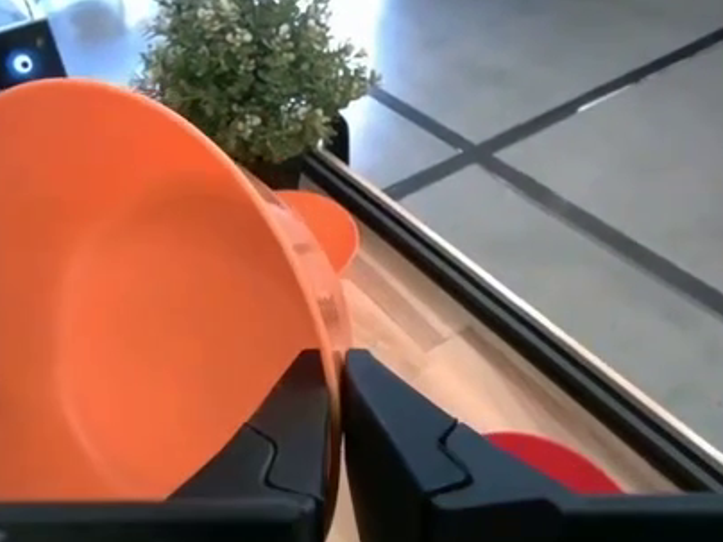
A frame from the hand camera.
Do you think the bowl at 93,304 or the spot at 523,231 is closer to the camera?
The bowl at 93,304 sits closer.
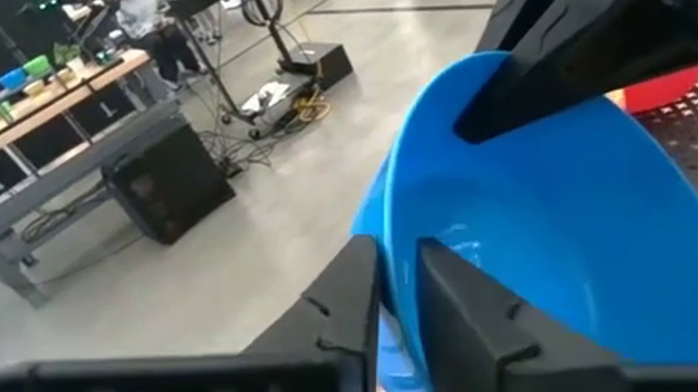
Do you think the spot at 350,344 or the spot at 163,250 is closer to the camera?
The spot at 350,344 sits closer.
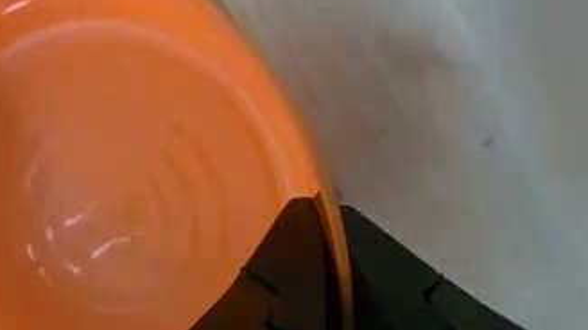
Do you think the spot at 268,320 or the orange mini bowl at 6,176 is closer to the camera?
The spot at 268,320 sits closer.
